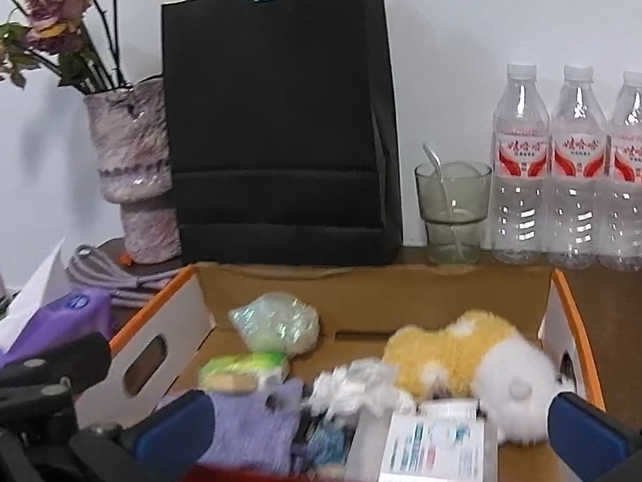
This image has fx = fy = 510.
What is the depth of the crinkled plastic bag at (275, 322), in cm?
43.6
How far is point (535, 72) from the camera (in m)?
0.504
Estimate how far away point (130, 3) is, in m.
0.598
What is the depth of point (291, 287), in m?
0.448
